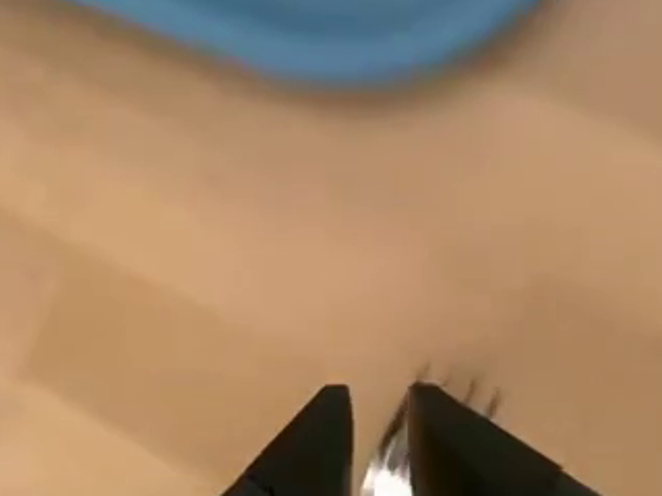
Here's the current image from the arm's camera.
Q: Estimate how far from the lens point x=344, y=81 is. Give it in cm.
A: 18.7
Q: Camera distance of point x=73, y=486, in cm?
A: 22.1
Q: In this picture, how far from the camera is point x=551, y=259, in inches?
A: 7.6
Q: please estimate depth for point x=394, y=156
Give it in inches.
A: 8.0
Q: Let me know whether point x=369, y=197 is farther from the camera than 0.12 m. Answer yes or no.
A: Yes.
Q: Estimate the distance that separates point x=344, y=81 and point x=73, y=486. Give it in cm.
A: 15.9
